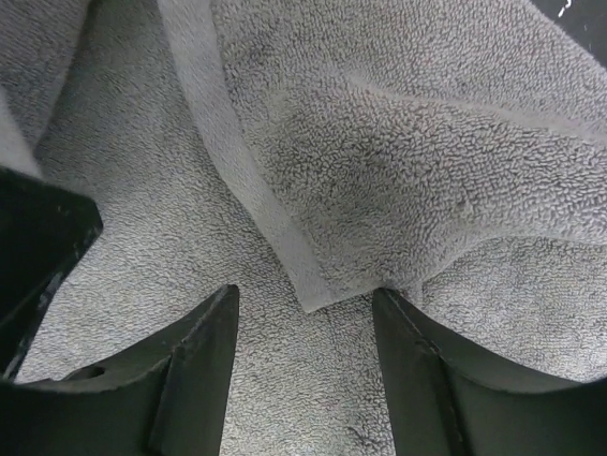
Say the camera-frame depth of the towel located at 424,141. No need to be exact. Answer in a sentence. I'd estimate 13 centimeters.
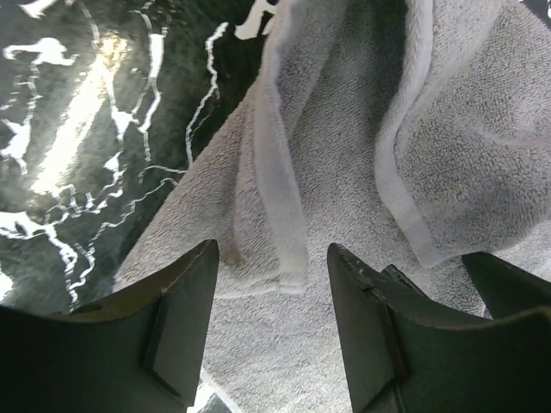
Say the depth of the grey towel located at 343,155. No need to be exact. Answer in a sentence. I'd estimate 17 centimeters.
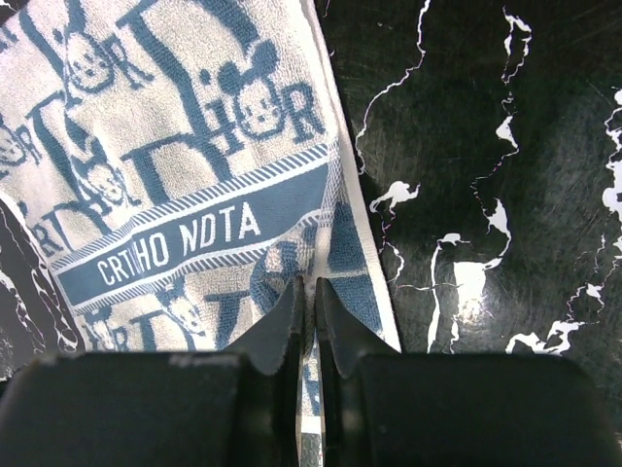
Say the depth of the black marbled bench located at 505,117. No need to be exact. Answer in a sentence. I'd estimate 14 centimeters.
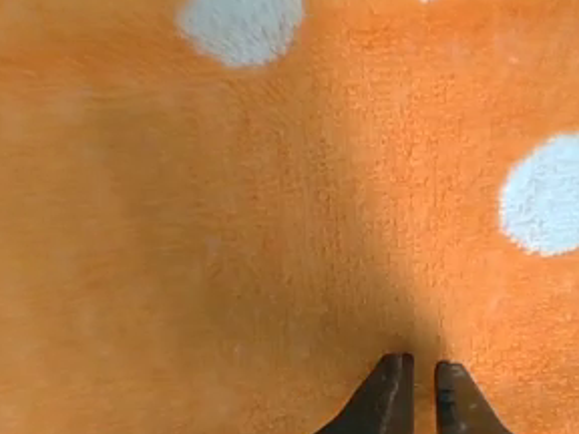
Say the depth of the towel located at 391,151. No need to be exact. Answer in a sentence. I'd estimate 13 centimeters.
